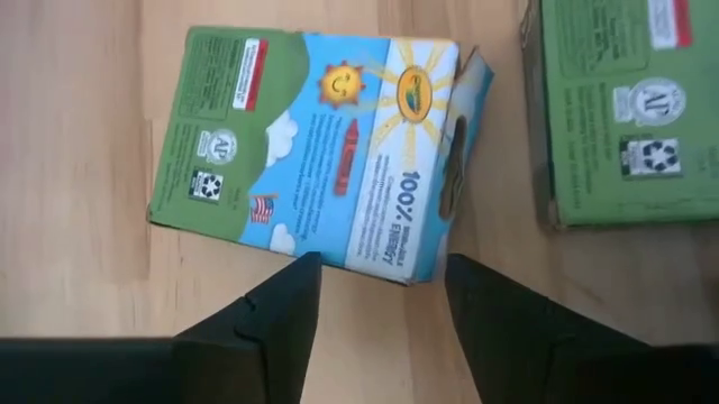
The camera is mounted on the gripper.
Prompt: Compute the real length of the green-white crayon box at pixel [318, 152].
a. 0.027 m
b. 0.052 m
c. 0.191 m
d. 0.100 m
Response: d

